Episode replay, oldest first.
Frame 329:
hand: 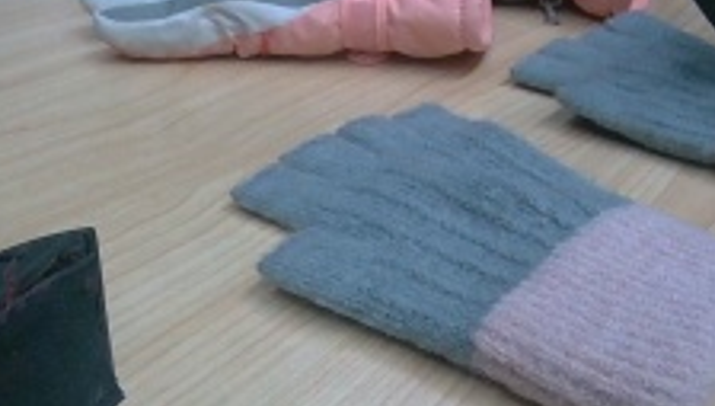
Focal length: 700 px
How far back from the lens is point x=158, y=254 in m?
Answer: 0.213 metres
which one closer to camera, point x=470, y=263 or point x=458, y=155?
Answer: Point x=470, y=263
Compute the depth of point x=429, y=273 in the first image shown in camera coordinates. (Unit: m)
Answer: 0.185 metres
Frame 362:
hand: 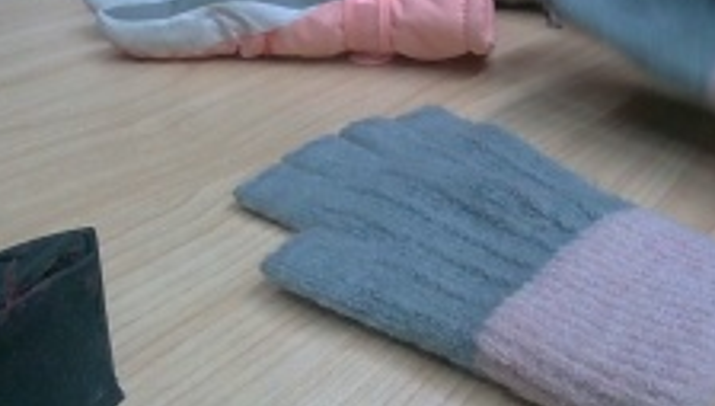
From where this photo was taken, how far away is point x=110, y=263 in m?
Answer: 0.209 metres
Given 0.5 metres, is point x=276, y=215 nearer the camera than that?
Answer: Yep
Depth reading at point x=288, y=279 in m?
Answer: 0.188 metres
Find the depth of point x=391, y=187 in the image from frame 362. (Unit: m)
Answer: 0.225 metres
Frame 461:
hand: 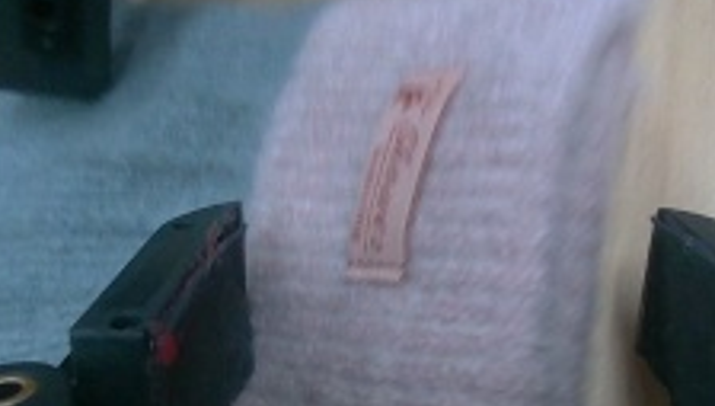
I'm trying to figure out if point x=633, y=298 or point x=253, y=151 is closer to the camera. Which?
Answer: Point x=633, y=298
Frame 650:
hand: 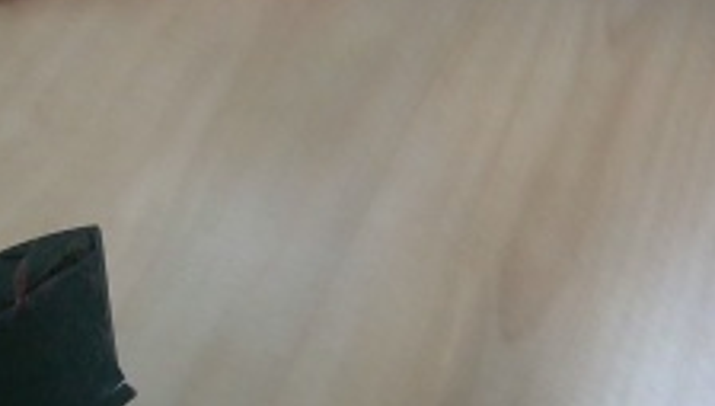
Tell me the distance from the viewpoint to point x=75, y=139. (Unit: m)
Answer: 0.246 metres
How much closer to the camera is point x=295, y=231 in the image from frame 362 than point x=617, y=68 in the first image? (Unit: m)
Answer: 0.078 metres
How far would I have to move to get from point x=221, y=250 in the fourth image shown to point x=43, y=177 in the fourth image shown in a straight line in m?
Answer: 0.070 metres
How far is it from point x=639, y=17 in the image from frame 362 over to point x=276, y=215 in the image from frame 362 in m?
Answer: 0.158 metres
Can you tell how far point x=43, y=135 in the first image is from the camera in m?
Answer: 0.279 metres
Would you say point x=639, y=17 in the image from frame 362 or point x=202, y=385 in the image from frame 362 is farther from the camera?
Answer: Point x=639, y=17 in the image from frame 362
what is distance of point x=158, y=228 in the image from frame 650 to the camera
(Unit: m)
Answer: 0.225 metres
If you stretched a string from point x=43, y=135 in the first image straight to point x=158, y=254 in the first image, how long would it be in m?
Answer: 0.101 metres
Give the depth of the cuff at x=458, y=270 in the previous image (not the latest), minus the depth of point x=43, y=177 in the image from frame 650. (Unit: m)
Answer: -0.135 metres
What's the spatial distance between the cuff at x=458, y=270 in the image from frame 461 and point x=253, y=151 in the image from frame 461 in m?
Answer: 0.053 metres
